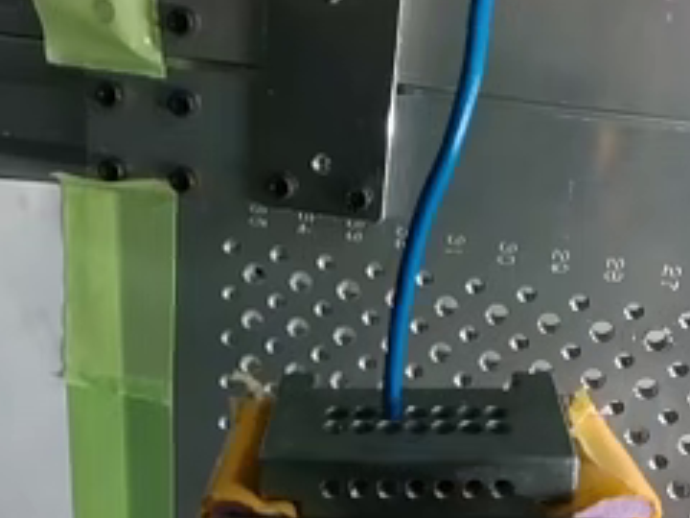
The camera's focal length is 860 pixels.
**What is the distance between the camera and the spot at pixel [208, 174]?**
About 348 mm.

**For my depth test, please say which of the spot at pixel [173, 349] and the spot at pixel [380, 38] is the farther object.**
The spot at pixel [173, 349] sits farther back.

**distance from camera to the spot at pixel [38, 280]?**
Its depth is about 385 mm.

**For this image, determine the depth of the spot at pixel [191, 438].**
It's about 386 mm away.

